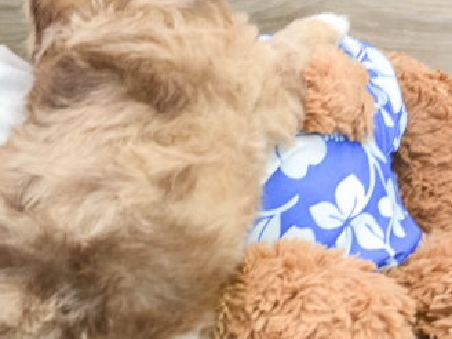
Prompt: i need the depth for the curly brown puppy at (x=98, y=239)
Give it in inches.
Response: approximately 19.6 inches

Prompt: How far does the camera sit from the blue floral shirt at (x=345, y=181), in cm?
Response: approximately 56.4 centimetres

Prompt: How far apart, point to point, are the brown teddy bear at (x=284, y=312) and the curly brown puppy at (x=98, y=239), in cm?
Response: approximately 9.5 centimetres

